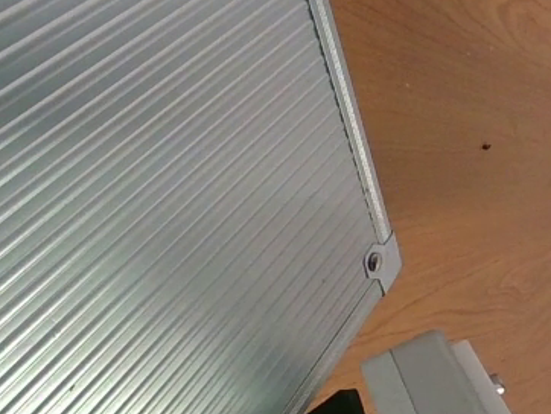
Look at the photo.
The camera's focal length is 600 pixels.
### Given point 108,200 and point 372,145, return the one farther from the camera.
Point 372,145.

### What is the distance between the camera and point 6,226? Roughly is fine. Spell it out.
Nine centimetres.

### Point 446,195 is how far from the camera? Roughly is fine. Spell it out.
Thirty-eight centimetres.

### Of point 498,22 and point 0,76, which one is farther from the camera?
Point 498,22.

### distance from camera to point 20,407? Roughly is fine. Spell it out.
Ten centimetres.

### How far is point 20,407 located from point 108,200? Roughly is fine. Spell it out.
Four centimetres.

